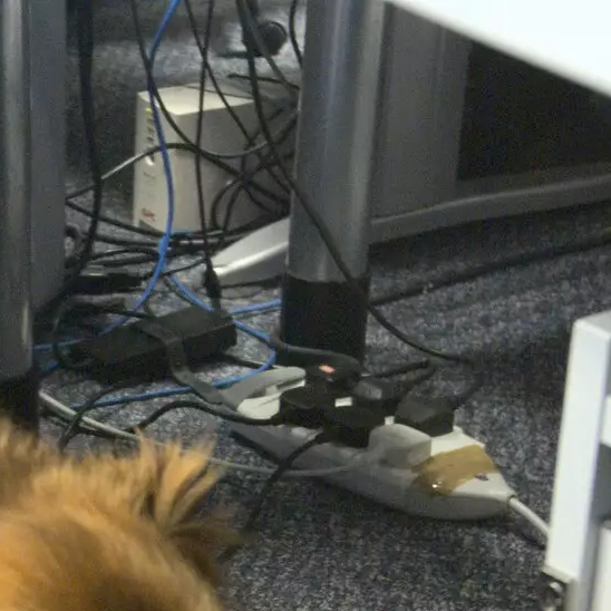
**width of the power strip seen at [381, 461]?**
6 cm

